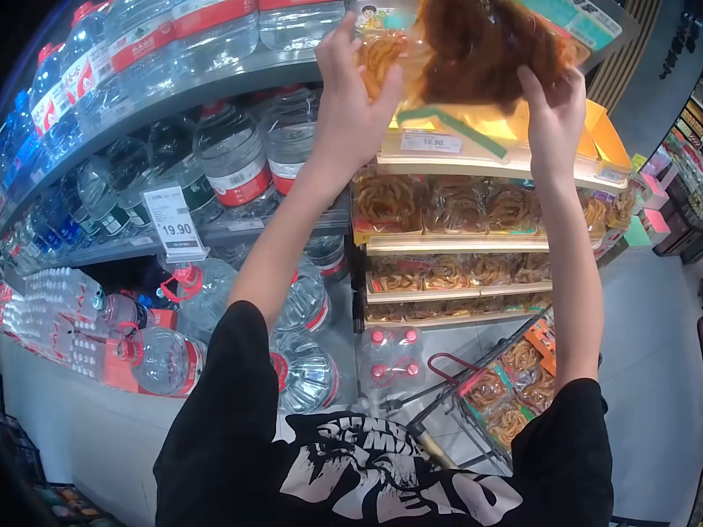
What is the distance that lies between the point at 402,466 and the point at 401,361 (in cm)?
88.6

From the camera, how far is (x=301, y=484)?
0.598ft

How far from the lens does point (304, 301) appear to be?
77.4cm

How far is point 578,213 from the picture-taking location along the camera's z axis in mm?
186

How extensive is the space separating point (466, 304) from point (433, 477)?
48.10 inches

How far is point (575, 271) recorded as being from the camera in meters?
0.208

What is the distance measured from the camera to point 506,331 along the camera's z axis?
1.451m

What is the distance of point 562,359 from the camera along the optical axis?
9.48 inches

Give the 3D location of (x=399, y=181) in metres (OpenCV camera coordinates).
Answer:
(0.111, -0.196, 0.616)

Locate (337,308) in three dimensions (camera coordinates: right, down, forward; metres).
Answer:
(-0.052, 0.168, 1.003)

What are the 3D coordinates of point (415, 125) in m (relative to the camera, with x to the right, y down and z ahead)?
(0.072, -0.166, 0.288)

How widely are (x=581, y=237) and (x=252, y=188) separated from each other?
61.5cm

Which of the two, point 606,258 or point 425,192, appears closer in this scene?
point 425,192

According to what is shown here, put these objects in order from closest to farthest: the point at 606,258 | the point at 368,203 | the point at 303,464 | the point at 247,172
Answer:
the point at 303,464
the point at 247,172
the point at 368,203
the point at 606,258

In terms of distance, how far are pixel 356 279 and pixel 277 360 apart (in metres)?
1.005

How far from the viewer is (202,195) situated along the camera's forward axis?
615 millimetres

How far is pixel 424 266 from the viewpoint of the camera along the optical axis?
3.105 ft

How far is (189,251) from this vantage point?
0.645m

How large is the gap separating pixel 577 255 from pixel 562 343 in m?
0.118

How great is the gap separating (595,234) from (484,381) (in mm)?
736

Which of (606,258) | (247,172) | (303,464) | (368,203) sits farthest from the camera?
(606,258)
